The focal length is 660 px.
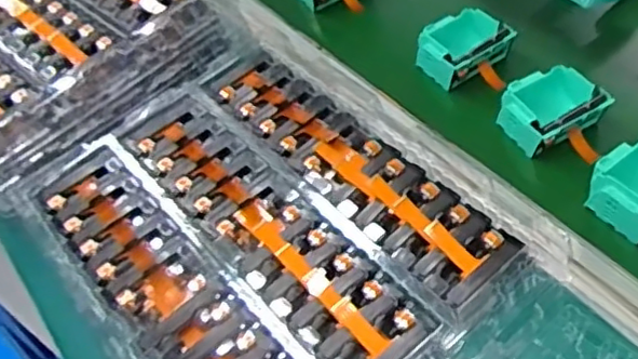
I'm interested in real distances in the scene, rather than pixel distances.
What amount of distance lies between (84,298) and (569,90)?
0.414 meters

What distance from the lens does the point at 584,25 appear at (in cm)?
64.6

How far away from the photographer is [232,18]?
69.6 centimetres

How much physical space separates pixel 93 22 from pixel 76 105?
100 millimetres

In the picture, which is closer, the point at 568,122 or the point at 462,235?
the point at 462,235

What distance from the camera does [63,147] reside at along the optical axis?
641 mm

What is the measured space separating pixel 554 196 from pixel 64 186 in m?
0.416

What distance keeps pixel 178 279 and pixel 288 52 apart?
0.247m

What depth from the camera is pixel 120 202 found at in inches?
22.96

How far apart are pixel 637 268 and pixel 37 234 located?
489mm

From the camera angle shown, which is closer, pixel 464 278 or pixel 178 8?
pixel 464 278

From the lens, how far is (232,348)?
454 mm

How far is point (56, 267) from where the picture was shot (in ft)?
1.853

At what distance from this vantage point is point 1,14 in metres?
0.760

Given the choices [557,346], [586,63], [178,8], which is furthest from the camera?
[178,8]

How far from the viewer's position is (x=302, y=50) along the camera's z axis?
65.2cm

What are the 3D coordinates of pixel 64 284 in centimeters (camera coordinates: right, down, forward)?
(-18.7, 8.2, 55.3)

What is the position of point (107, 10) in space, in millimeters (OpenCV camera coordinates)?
(-192, -157, 700)

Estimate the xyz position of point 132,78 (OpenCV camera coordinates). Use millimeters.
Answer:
(-160, -88, 654)

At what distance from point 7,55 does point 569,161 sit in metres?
0.521

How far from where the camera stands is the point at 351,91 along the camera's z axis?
0.620 meters

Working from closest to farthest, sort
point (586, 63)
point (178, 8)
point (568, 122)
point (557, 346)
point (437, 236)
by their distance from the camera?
point (557, 346)
point (437, 236)
point (568, 122)
point (586, 63)
point (178, 8)

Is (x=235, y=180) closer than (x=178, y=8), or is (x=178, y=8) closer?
(x=235, y=180)
